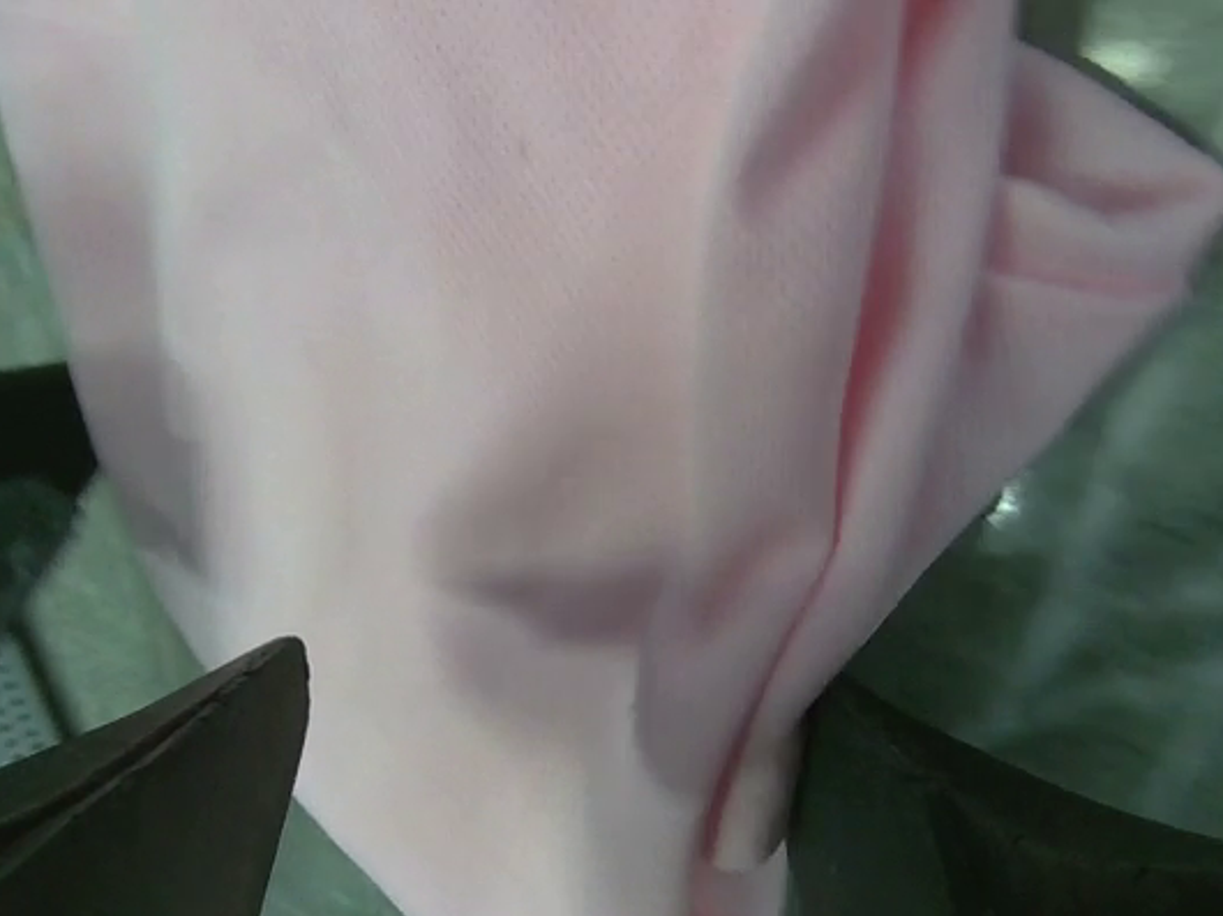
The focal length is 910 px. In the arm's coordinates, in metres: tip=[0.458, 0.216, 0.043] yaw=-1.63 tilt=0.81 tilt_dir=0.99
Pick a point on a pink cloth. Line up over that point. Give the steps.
Pink cloth: at (554, 356)
Going straight down, the gripper lands at: (551, 648)
Error right in the image ≈ 0.001 m
Error up in the image ≈ 0.050 m
Image right, in the arm's axes = (cos(yaw), sin(yaw)) = (cos(-1.63), sin(-1.63)) = (-0.059, -0.998)
Image up, in the arm's axes = (-sin(yaw), cos(yaw)) = (0.998, -0.059)
Move = error right * image right + error up * image up = 0.001 * (-0.059, -0.998) + 0.050 * (0.998, -0.059) = (0.050, -0.004) m
New position = tip + move = (0.458, 0.216) + (0.050, -0.004) = (0.508, 0.212) m
Distance to move = sqrt(0.050^2 + (-0.004)^2) = 0.050 m
Lined up already (within 0.02 m)? 0.050 >= 0.02, so no
